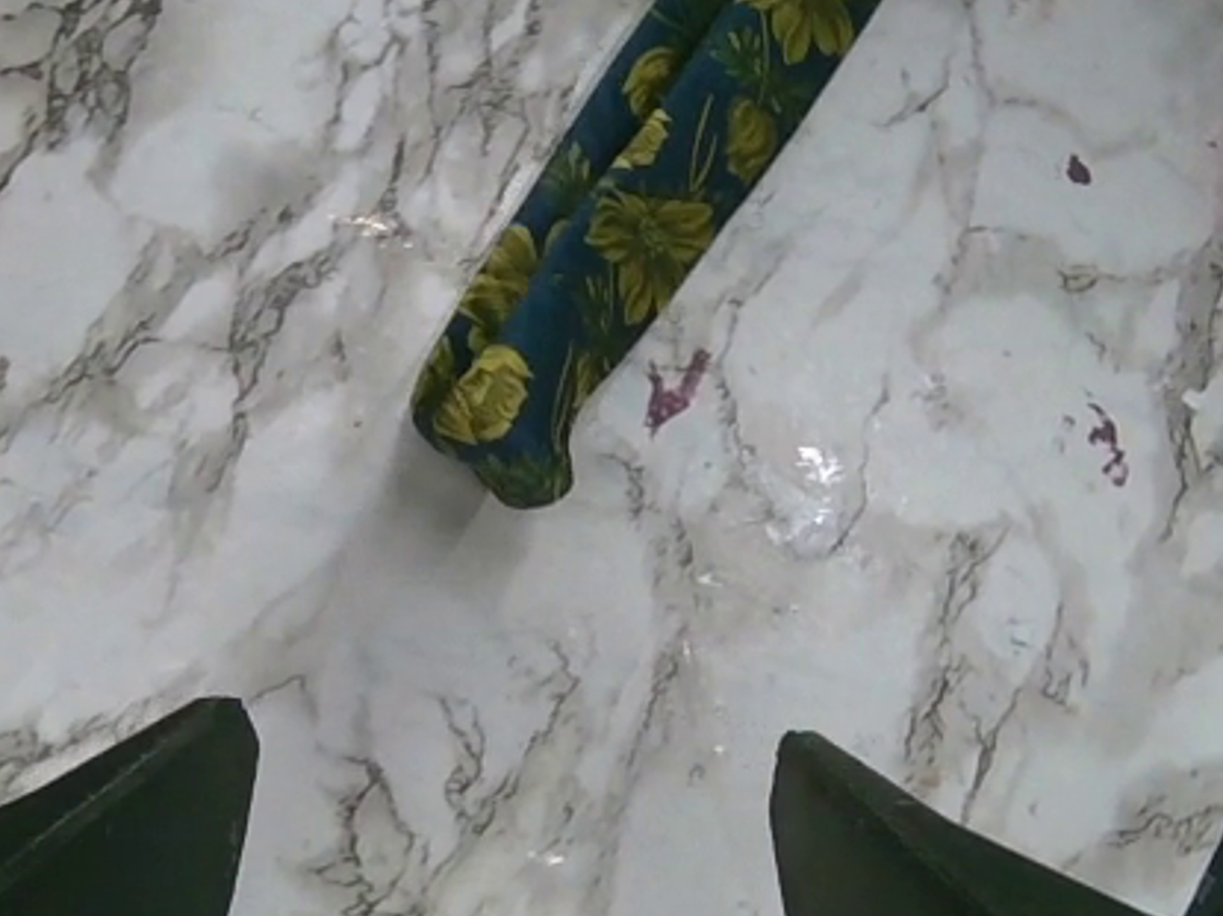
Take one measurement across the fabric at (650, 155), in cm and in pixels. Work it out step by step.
Physical span ≈ 4.6 cm
Edges: (582, 112), (731, 207)
Span in the image = sqrt((731 - 582)^2 + (207 - 112)^2) = 177 px
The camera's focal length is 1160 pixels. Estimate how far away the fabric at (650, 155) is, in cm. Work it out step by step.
Distance from the camera = focal length * physical span / span in the image = 1160 * 4.6 / 177 = 30.1 cm
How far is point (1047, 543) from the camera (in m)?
0.331
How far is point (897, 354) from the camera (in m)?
0.324
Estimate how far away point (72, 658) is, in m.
0.274
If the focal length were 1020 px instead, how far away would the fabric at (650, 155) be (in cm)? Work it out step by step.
Distance from the camera = focal length * physical span / span in the image = 1020 * 4.6 / 177 = 26.5 cm
